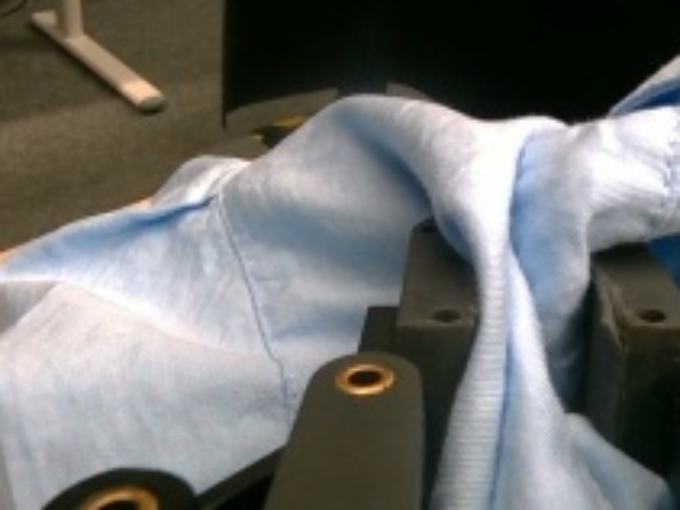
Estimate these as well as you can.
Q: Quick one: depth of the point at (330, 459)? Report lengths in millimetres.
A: About 61 mm.
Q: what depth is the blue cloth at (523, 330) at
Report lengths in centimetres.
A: About 8 cm.
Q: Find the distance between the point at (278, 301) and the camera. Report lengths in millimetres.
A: About 122 mm.
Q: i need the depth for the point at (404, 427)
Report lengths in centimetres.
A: About 6 cm.
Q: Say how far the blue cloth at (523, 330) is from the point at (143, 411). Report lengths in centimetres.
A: About 6 cm.
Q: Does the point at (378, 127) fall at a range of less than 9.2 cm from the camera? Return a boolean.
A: False
